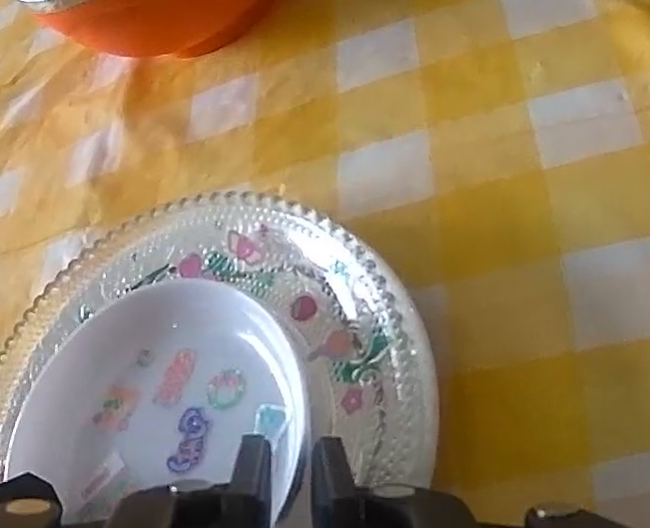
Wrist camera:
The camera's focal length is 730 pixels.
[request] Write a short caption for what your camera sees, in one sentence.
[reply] A white bowl with small colourful designs sits on a decorated plate on a checked tablecloth, with gripper jaws in front.
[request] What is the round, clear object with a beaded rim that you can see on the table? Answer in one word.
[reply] Plate
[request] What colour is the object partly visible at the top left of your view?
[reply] Mostly orange
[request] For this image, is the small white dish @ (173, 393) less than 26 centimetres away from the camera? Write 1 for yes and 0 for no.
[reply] 1
